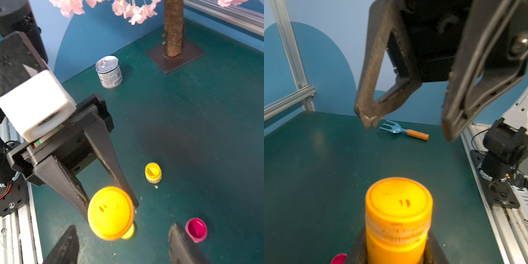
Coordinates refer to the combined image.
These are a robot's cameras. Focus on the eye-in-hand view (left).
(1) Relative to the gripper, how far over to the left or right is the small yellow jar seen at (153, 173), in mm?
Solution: 65 mm to the right
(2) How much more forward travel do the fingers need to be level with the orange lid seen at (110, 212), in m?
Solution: 0.027 m
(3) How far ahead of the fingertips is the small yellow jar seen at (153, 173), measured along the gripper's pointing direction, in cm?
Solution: 23.4 cm
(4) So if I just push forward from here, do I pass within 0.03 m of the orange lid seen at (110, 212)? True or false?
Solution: true
